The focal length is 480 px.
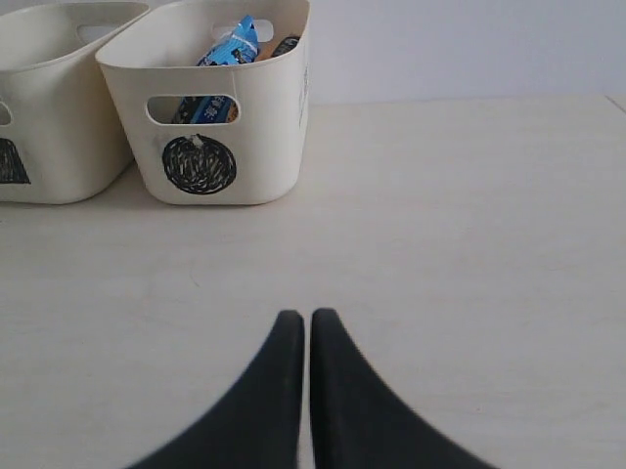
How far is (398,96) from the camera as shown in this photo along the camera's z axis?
660 millimetres

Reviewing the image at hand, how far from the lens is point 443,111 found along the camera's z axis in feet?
2.072

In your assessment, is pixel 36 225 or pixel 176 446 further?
pixel 36 225

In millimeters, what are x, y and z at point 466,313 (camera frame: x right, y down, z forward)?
(111, 72, 347)

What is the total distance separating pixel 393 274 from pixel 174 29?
397mm

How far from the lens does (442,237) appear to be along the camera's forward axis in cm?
41.8

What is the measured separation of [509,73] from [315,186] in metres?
0.326

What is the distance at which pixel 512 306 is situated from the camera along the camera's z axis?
35.0cm

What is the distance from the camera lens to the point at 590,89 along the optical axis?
2.111 ft

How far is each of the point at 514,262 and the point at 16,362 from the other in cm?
37.4

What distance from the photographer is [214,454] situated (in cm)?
6.1

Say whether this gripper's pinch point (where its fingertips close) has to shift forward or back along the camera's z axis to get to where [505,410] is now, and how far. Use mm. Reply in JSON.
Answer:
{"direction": "forward", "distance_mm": 165}

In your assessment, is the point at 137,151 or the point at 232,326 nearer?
the point at 232,326

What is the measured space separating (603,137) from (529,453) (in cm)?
41.8

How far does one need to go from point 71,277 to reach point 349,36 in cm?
42.9

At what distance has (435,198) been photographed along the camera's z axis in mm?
468

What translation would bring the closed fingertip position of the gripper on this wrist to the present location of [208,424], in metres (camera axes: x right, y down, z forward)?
(-0.014, -0.002, -0.051)

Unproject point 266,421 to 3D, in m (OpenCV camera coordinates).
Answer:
(-0.006, 0.030, 0.070)

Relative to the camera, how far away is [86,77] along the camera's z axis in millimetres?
430

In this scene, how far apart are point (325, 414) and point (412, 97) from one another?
0.626m

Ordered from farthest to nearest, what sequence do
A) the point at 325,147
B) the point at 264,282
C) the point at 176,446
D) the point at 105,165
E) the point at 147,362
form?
the point at 325,147, the point at 105,165, the point at 264,282, the point at 147,362, the point at 176,446

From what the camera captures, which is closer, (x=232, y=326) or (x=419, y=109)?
(x=232, y=326)

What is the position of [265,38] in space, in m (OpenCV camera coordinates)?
(-0.057, -0.217, 0.600)

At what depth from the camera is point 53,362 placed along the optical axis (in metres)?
0.334

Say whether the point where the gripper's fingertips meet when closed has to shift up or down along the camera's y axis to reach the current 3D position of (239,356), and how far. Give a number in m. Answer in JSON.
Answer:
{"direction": "down", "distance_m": 0.065}

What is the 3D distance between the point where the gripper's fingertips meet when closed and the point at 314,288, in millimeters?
258

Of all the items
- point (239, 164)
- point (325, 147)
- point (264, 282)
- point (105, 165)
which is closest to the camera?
point (264, 282)
